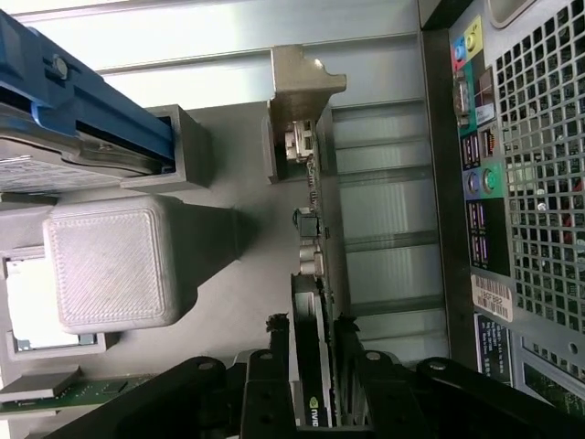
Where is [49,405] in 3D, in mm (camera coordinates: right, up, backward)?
(-131, -98, -192)

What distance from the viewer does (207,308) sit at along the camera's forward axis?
21.5 cm

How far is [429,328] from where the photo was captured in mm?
217

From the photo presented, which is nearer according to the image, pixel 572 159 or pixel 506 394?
pixel 506 394

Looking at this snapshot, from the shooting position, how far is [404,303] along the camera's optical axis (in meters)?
0.217

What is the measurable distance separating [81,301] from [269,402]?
4.6cm

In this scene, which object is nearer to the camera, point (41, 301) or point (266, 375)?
point (266, 375)

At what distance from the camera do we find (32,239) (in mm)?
215

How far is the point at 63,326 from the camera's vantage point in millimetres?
76

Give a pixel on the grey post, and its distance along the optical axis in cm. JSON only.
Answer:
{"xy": [114, 263], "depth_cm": 7.4}

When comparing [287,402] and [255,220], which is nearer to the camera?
[287,402]

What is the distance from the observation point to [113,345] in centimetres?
21.3

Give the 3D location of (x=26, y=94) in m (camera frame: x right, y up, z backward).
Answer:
(-0.059, 0.028, -0.078)

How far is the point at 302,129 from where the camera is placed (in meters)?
0.147

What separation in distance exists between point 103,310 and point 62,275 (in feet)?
0.038

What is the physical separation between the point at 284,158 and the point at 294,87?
8.6cm

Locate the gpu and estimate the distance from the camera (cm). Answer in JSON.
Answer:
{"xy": [313, 384], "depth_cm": 13.3}

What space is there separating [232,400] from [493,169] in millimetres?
151

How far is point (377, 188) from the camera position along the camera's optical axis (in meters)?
0.215
